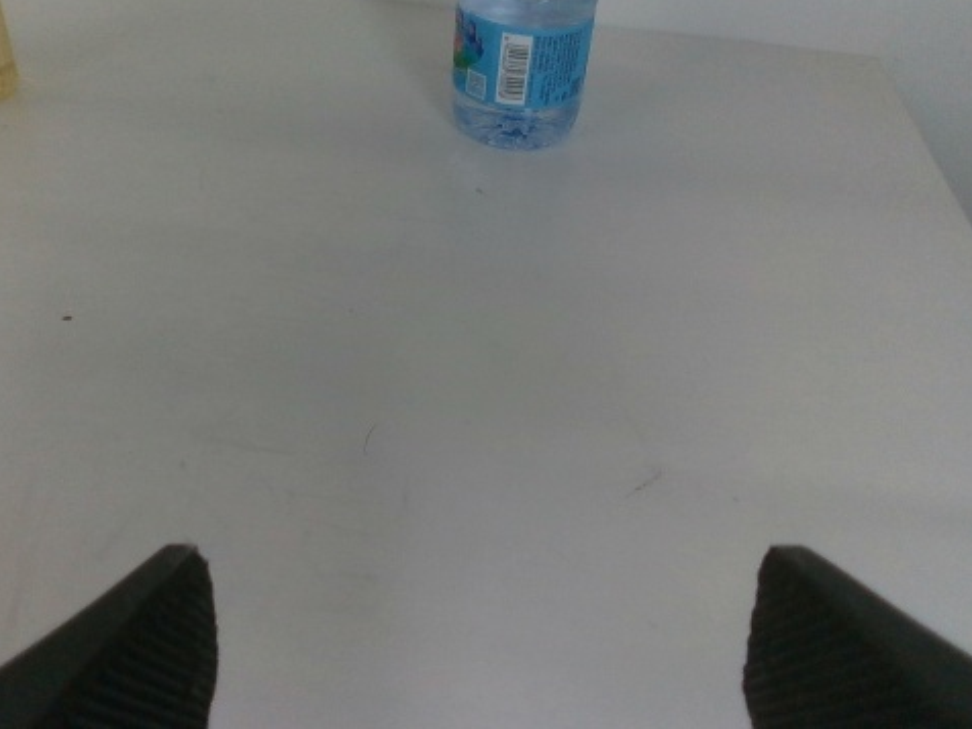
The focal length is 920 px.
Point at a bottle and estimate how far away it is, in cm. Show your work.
Position in the image: (523, 35)
Opposite edges: (454, 71), (585, 71)
Size in the image = 585 − 454 = 131 px
Actual size ≈ 6.4 cm
Distance from the camera = focal length × actual size ÷ size in the image = 920 × 6.4 ÷ 131 = 44.9 cm
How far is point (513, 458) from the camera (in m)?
0.310
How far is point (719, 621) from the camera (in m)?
0.269
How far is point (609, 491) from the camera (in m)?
0.304
